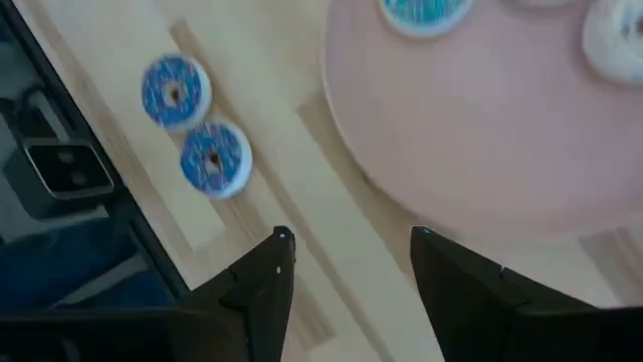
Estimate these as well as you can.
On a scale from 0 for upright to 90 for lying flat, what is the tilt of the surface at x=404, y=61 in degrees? 87 degrees
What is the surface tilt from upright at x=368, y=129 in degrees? 56 degrees
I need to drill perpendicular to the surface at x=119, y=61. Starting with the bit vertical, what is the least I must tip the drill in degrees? 0 degrees
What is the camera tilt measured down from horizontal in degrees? 75 degrees
